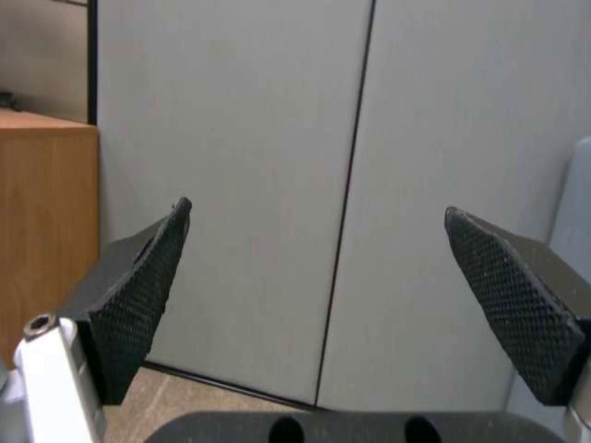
[request] the grey panels @ 246,154 further than 200 millimeters from cam
True or false?
[reply] true
[request] Depth estimate for the point at 534,287, please. Report lengths in millimetres.
[reply] approx. 80 millimeters
[request] How far into the scene is the point at 439,69, counting from the camera (millimetres)?
[reply] approx. 530 millimeters
[request] What is the distance between the camera and the point at 333,308 (millimetres)?
[reply] approx. 621 millimeters
